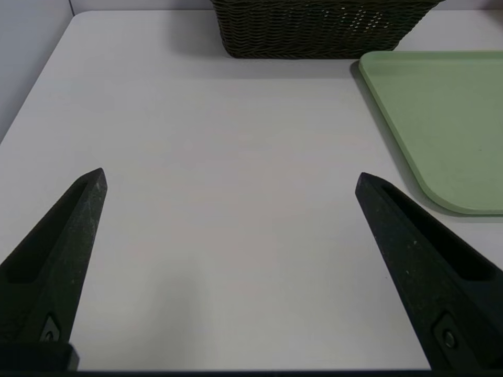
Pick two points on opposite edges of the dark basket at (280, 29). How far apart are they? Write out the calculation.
Real size ≈ 23.9 cm
Edges: (220, 29), (411, 29)
Size in the image = 411 - 220 = 191 px
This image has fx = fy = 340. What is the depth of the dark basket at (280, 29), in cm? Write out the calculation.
Distance = focal length · real size / size in the image = 340 · 23.9 / 191 = 42.5 cm
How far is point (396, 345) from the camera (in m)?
0.229
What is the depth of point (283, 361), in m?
0.224
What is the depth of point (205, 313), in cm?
24.5
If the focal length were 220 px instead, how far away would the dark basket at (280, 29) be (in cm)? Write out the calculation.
Distance = focal length · real size / size in the image = 220 · 23.9 / 191 = 27.5 cm
